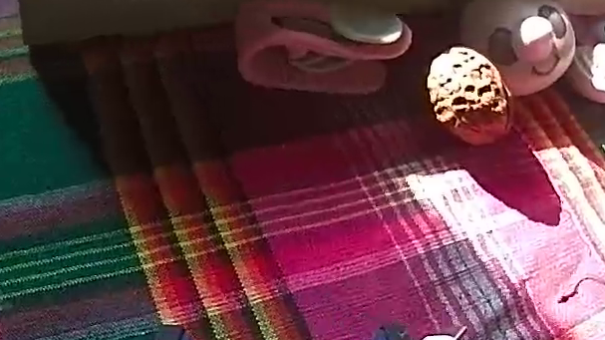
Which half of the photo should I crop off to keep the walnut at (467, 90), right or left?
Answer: left
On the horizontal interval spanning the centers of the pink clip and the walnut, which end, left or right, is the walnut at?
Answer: right
